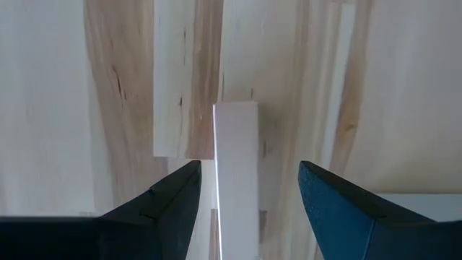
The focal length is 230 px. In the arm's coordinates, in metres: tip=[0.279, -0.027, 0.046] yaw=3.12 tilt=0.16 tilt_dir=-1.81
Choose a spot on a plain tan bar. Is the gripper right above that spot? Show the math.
Plain tan bar: pixel (237, 174)
Where the gripper would land: (243, 142)
Error right in the picture ≈ -0.004 m
Error up in the picture ≈ -0.025 m
Picture right, in the arm's axes = (cos(yaw), sin(yaw)) = (cos(3.12), sin(3.12)) = (-1.000, 0.022)
Picture up, in the arm's axes = (-sin(yaw), cos(yaw)) = (-0.022, -1.000)
Move = error right * picture right + error up * picture up = -0.004 * (-1.000, 0.022) + (-0.025) * (-0.022, -1.000) = (0.005, 0.025) m
Target = tip + move = (0.279, -0.027) + (0.005, 0.025) = (0.284, -0.002) m
Distance to move = sqrt(0.005^2 + 0.025^2) = 0.025 m
Lined up (within 0.02 m)? 0.025 >= 0.02, so no
